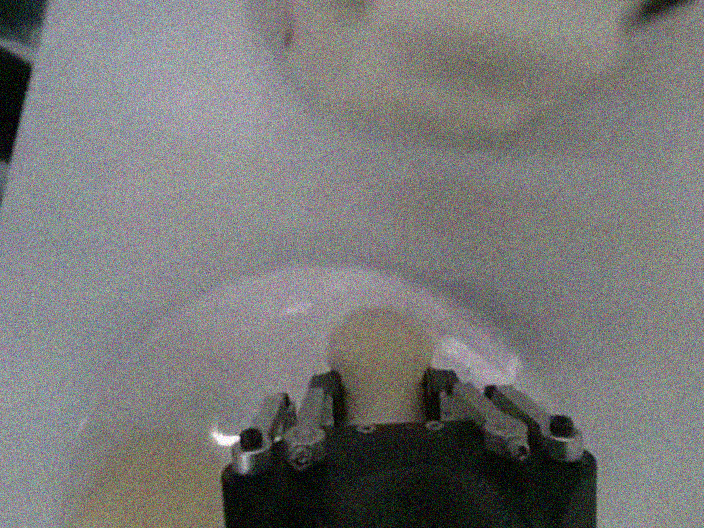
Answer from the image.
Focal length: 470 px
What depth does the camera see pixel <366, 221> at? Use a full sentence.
From the viewpoint of this photo, pixel <366, 221> is 35 cm away.
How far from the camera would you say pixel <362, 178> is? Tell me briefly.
Pixel <362, 178> sits 36 cm from the camera.
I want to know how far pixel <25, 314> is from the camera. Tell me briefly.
Measured from the camera, pixel <25, 314> is 31 cm away.
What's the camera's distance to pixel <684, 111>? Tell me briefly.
The range from the camera to pixel <684, 111> is 40 cm.
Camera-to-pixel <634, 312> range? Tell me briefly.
The photo places pixel <634, 312> at a depth of 37 cm.
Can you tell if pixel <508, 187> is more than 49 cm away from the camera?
Nope.
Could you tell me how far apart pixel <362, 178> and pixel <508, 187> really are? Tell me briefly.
Straight-line distance, pixel <362, 178> to pixel <508, 187>: 12 cm.
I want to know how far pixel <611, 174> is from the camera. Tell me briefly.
From the lens, pixel <611, 174> is about 38 cm away.
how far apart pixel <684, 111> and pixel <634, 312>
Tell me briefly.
The straight-line distance between pixel <684, 111> and pixel <634, 312> is 18 cm.
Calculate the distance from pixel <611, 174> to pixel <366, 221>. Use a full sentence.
Taking depth into account, pixel <611, 174> and pixel <366, 221> are 21 cm apart.
